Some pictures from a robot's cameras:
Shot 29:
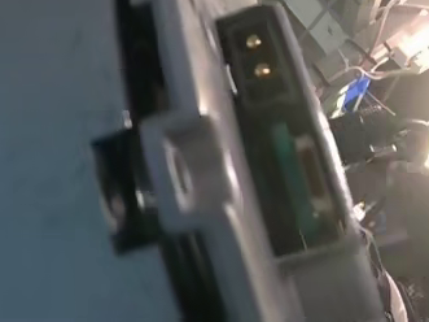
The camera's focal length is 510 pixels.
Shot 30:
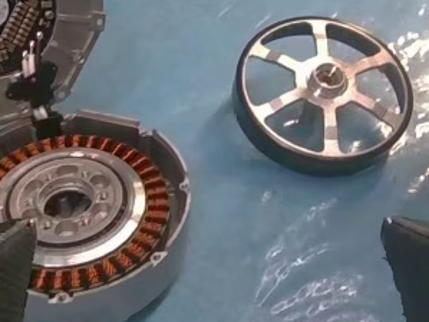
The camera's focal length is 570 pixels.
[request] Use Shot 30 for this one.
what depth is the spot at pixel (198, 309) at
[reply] The spot at pixel (198, 309) sits about 8.4 inches away.
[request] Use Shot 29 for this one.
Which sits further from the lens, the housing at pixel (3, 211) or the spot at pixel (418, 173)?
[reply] The spot at pixel (418, 173) sits farther back.
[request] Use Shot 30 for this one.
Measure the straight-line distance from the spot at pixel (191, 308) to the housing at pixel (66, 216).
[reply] They're about 2.3 inches apart.
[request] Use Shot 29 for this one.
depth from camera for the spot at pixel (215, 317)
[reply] Close to 2.1 inches.
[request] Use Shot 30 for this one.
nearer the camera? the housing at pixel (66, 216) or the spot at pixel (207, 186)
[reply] The housing at pixel (66, 216) sits closer.
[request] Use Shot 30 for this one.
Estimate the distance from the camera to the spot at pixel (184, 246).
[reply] It's 8.3 inches away.
